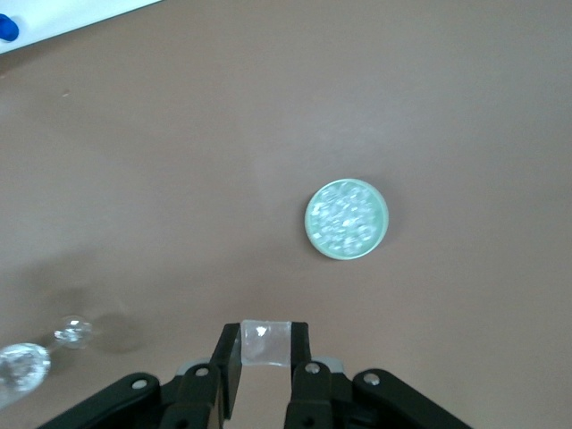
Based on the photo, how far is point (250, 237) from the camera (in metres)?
0.64

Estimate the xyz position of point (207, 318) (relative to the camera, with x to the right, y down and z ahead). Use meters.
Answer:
(-0.151, 0.193, 0.650)

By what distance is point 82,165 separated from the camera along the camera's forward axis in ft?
2.08

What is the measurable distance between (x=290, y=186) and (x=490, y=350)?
0.48 m

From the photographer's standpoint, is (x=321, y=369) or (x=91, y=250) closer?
(x=321, y=369)

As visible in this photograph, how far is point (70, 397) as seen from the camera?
673mm

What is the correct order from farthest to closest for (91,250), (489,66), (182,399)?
(91,250) → (489,66) → (182,399)

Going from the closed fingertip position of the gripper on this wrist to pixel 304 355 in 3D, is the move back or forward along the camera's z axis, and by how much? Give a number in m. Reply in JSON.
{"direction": "back", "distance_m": 0.035}

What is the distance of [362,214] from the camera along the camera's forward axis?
0.59m

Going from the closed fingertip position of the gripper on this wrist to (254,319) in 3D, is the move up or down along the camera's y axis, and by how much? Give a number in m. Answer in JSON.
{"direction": "down", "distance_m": 0.134}

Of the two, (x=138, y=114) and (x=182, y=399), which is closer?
(x=182, y=399)

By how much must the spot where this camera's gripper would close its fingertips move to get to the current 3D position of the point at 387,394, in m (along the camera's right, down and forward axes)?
(0.040, -0.008, -0.063)

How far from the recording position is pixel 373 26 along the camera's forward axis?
59.7 cm

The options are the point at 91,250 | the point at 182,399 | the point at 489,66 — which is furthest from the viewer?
the point at 91,250

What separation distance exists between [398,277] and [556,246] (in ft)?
0.95

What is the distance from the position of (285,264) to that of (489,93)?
1.543 ft

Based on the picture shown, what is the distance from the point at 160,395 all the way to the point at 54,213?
66.4cm

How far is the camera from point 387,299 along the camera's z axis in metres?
0.64

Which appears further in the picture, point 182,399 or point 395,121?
point 395,121

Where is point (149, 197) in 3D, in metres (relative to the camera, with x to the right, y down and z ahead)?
(-0.254, -0.033, 0.634)

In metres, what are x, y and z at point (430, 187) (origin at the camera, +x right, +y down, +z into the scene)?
(0.255, -0.051, 0.618)

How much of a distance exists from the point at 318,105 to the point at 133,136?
0.34m

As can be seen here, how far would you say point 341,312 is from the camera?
64.1cm

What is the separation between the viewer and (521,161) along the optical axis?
1.997ft

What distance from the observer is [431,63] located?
0.60m

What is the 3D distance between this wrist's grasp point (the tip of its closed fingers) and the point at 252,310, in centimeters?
49.9

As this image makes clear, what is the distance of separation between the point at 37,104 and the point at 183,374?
0.70m
